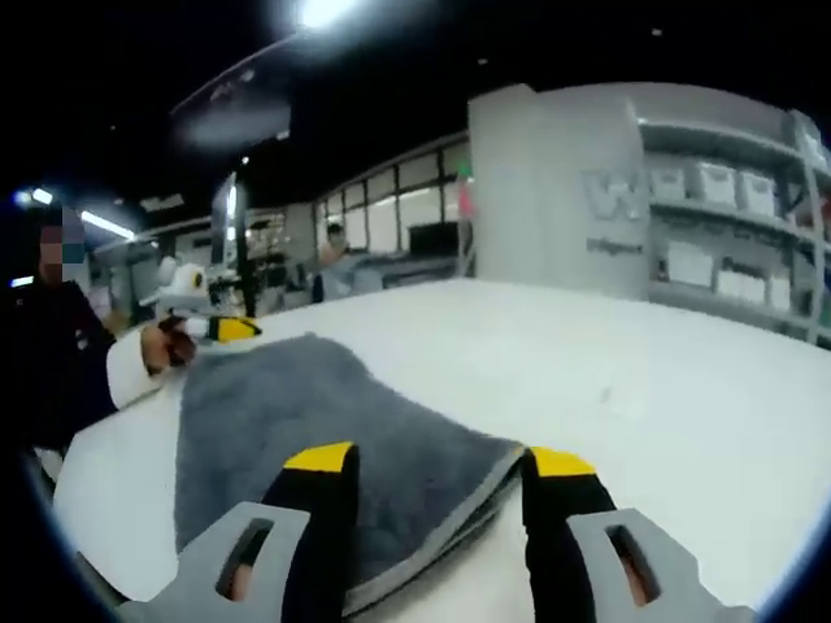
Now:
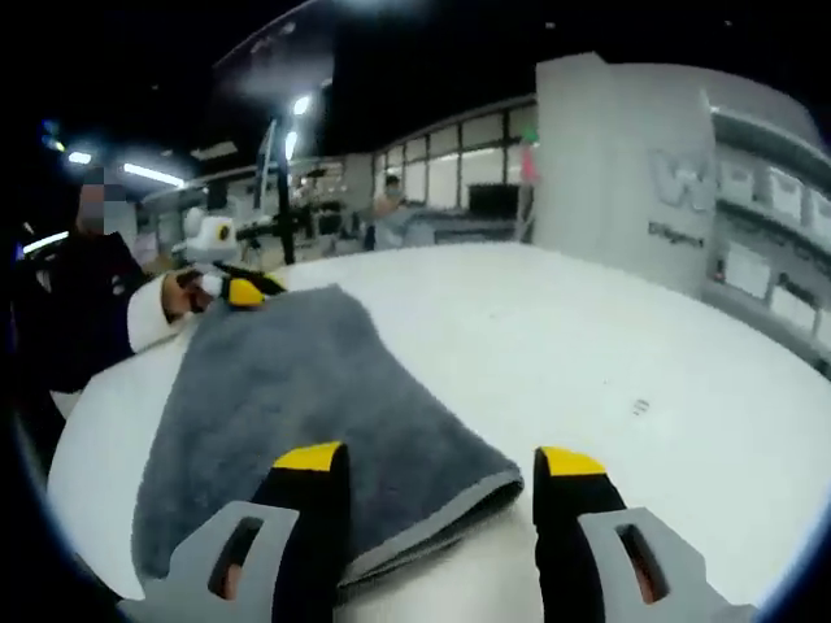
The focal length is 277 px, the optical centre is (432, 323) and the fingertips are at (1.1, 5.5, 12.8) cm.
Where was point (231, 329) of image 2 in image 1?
[224, 375]
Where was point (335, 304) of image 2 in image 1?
[322, 350]
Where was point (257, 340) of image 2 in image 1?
[256, 382]
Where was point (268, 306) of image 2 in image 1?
[255, 357]
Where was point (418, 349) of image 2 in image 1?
[406, 381]
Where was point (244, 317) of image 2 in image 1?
[233, 365]
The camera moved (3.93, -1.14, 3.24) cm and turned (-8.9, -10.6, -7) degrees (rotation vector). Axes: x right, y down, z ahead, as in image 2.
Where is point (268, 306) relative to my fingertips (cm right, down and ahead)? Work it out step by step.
Same point in image 1: (255, 357)
Lens distortion: large, but it mostly cancels out here
Corrected for the turn = (255, 357) rotated by (8.9, 10.6, 7) degrees = (320, 296)
Parallax in x = 320 - 268 = 52 px
Pixels from centre = 320 - 432 = -112 px
Depth = (focal length * move right - pixels from centre * move ahead) / parallax = (277 * 3.93 - (-112) * 3.24) / 52 = (1088.61 - (-362.88)) / 52 = 1451.49 / 52 = 27.9 cm
Right of the camera ≈ -19.0 cm
Down from the camera ≈ -2.0 cm
Offset = (right, down, depth) - fingertips = (-19.0, -2.0, 27.9) - (1.1, 5.5, 12.8) = (-20.1, -7.5, 15.1) cm
Is that point where the fingertips would close? no
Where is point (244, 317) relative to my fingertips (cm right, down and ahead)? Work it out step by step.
Same point in image 1: (233, 365)
Lens distortion: large, but it mostly cancels out here
Corrected for the turn = (233, 365) rotated by (8.9, 10.6, 7) degrees = (302, 301)
Parallax in x = 302 - 244 = 58 px
Pixels from centre = 302 - 432 = -130 px
Depth = (focal length * move right - pixels from centre * move ahead) / parallax = (277 * 3.93 - (-130) * 3.24) / 58 = (1088.61 - (-421.2)) / 58 = 1509.81 / 58 = 26.0 cm
Right of the camera ≈ -21.2 cm
Down from the camera ≈ -0.7 cm
Offset = (right, down, depth) - fingertips = (-21.2, -0.7, 26.0) - (1.1, 5.5, 12.8) = (-22.3, -6.2, 13.2) cm
Is that point where the fingertips would close? no
